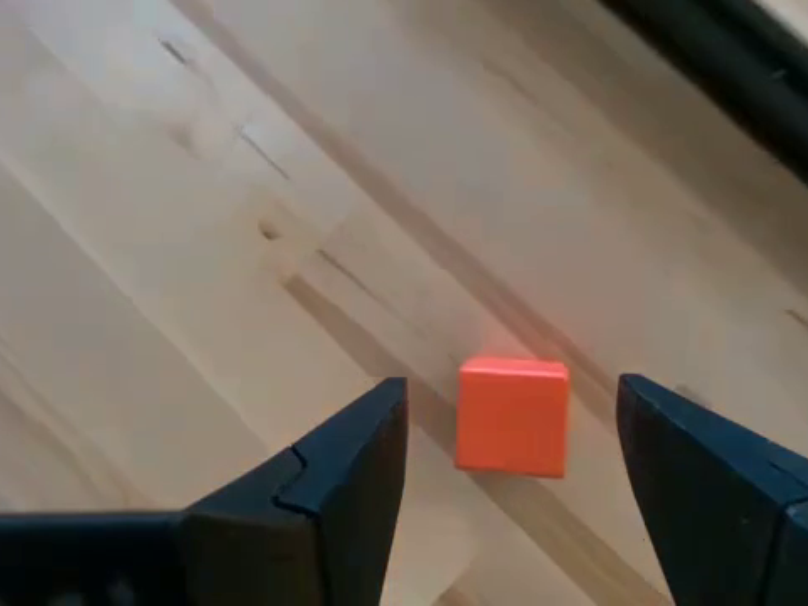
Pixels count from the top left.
Current distance from fingertips to the cube seen at (514,389)? I need it in inches. Tell me briefly.
Answer: Looks like 1.7 inches.
